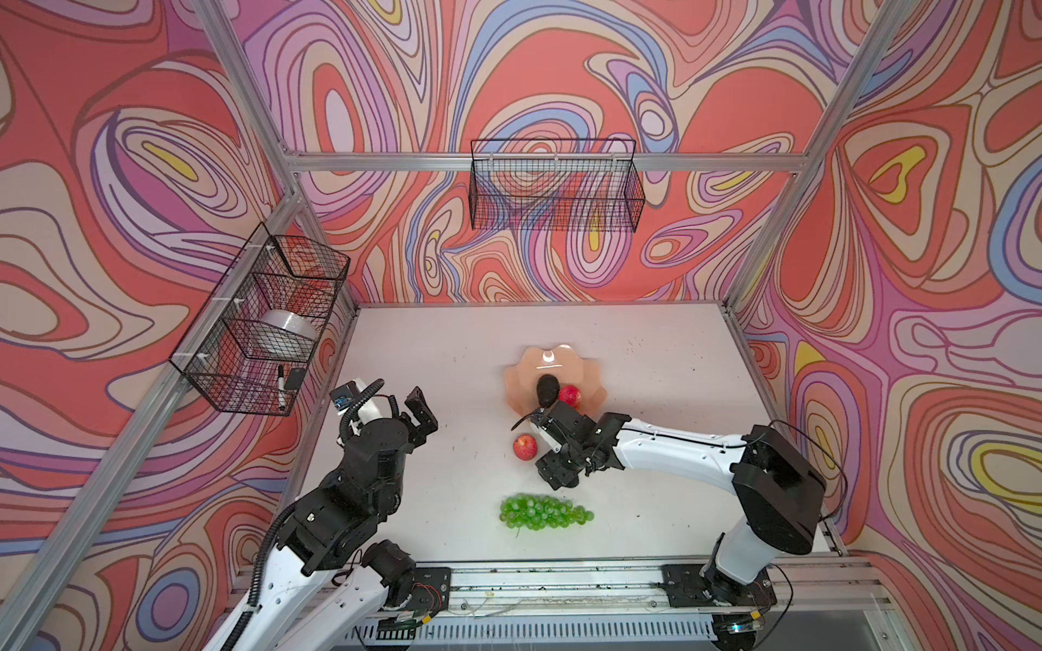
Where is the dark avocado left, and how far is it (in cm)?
(547, 387), 98.7 cm
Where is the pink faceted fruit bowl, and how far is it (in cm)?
(521, 377), 102.1 cm
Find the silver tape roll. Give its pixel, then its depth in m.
(302, 325), 0.748 m
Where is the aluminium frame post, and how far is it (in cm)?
(804, 174), 93.4 cm
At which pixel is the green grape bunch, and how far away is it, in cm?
(518, 512), 80.3 cm
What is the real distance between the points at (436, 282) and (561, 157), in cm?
52.3
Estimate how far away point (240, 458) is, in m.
0.785
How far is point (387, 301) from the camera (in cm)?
126.3
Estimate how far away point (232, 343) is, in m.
0.722
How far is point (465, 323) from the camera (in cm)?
126.1
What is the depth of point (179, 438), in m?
0.645
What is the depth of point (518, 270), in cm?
119.1
